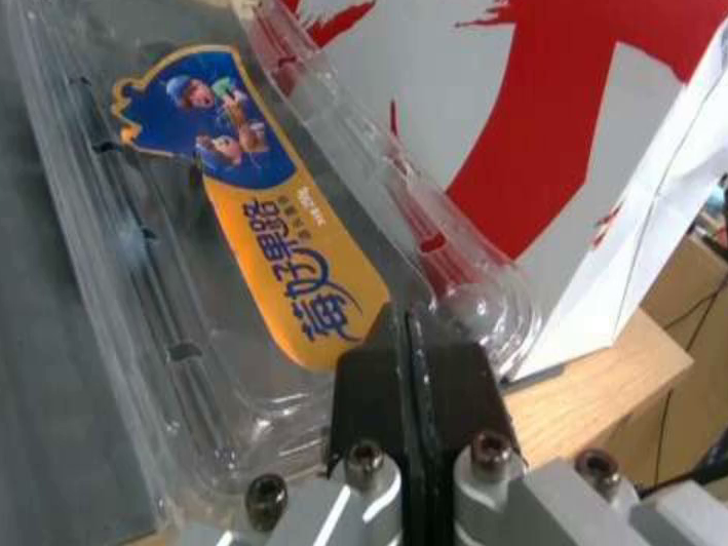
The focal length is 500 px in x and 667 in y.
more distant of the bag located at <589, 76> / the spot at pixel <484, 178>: spot at pixel <484, 178>
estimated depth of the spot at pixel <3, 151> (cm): 18
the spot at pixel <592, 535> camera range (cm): 7
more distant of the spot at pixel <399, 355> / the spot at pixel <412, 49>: spot at pixel <412, 49>
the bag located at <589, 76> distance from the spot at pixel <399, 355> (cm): 15
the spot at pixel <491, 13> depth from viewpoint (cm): 25
